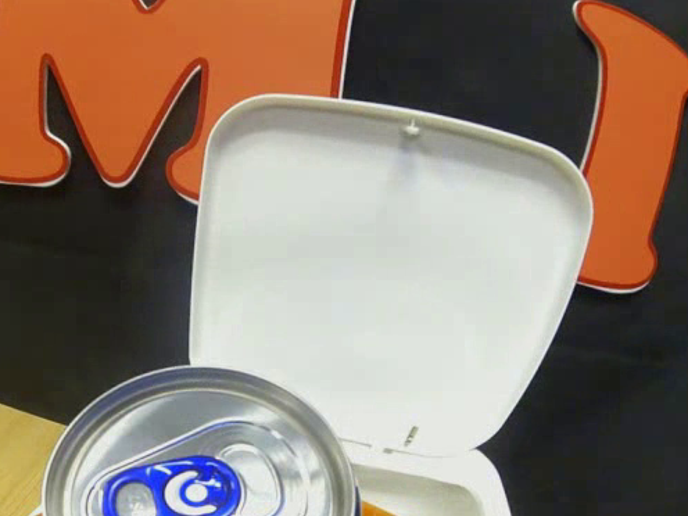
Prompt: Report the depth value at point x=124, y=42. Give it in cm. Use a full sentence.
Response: Looking through the camera, point x=124, y=42 is about 26.0 cm away.

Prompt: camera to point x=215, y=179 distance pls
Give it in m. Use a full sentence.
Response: The distance between the lens and point x=215, y=179 is 0.185 m.

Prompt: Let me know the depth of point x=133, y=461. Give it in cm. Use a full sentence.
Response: From the viewpoint of this photo, point x=133, y=461 is 8.3 cm away.

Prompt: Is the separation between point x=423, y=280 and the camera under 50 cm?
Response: Yep.

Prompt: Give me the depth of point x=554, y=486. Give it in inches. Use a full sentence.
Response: In camera coordinates, point x=554, y=486 has a depth of 16.5 in.

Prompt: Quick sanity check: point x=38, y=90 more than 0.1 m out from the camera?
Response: Yep.

